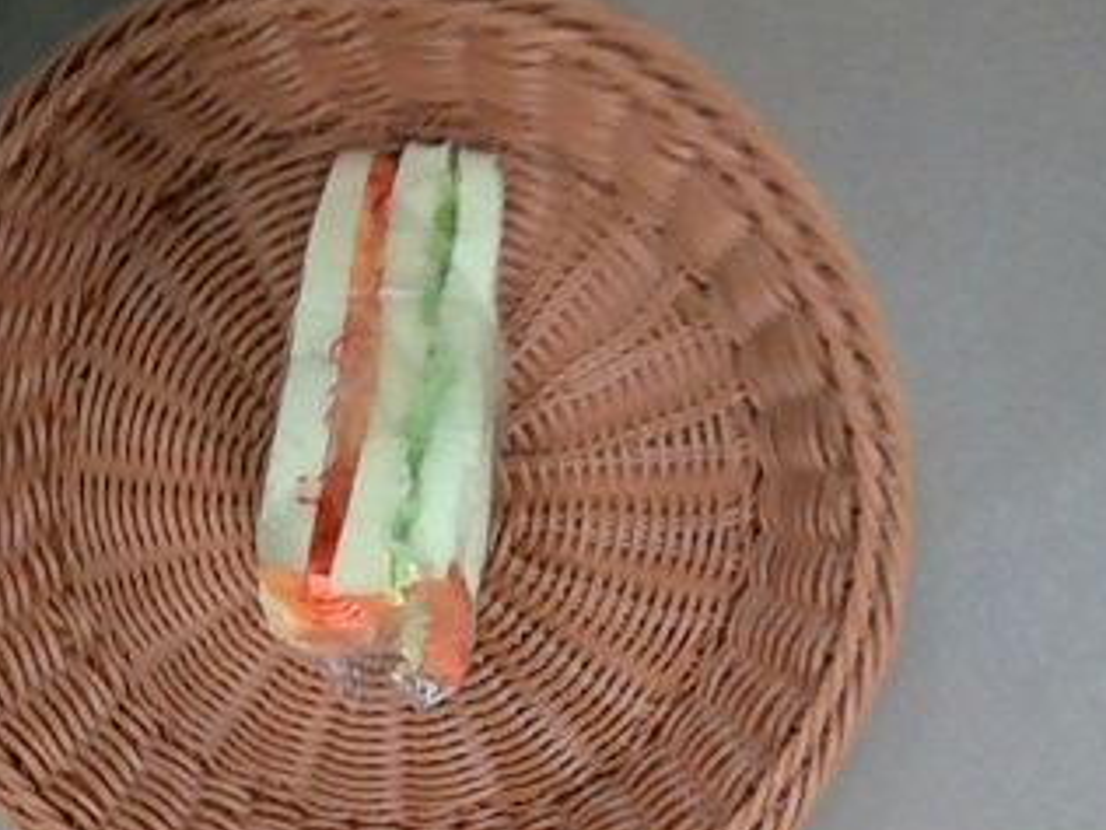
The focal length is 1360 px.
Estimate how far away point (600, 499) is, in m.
0.398
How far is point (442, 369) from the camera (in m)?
0.329
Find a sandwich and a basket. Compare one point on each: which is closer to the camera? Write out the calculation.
Sandwich: pixel (390, 425), depth: about 31.8 cm
Basket: pixel (775, 723), depth: about 37.8 cm
Comparison: 31.8 < 37.8
Closer to the camera: sandwich
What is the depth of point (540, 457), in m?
0.397
